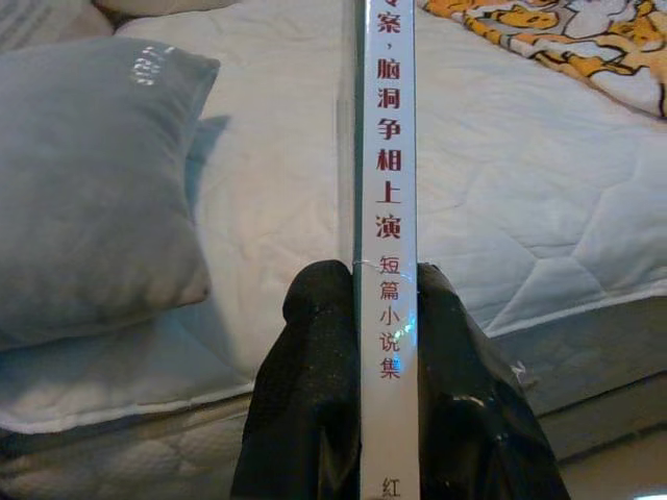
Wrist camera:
Q: How far does the camera sit from the surface at (650, 286)? Tell me briefly.
A: Approximately 45.1 centimetres.
Q: depth from camera for the surface at (107, 104)
Answer in a sentence.
A: It's 36.5 centimetres away.
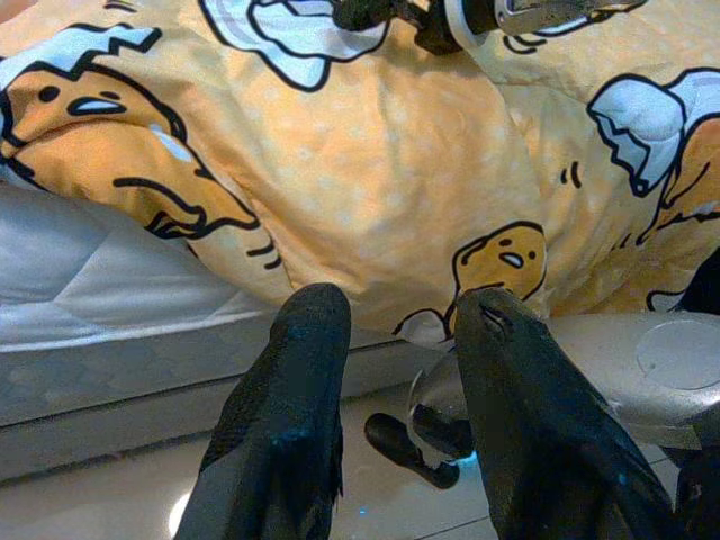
Q: How far does the camera sit from the surface at (399, 66)? Tell me briefly.
A: Approximately 38.9 centimetres.
Q: depth from camera for the surface at (9, 356)
Answer in a sentence.
A: It's 39.2 centimetres away.
